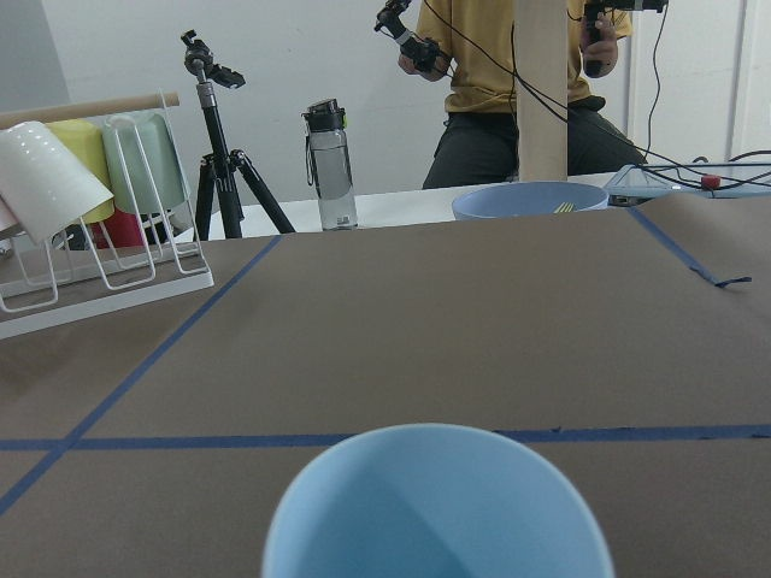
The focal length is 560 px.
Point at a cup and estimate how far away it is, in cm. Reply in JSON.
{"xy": [49, 189], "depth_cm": 45.3}
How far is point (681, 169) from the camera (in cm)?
106.1
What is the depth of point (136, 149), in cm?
51.1
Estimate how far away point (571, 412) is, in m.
0.289
